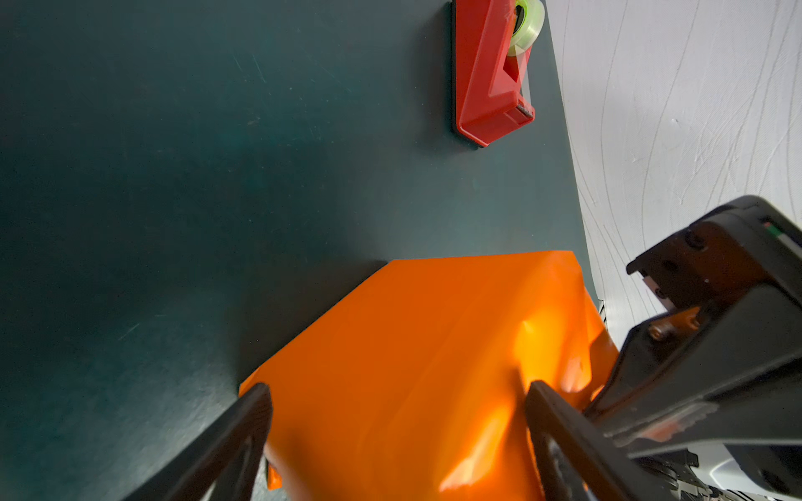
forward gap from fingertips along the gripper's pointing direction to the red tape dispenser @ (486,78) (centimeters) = 25.3
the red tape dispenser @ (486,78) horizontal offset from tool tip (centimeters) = right 8.8
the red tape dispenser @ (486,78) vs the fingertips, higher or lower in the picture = higher
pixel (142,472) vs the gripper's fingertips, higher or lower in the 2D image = lower
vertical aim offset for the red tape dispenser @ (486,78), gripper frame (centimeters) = up 10.0
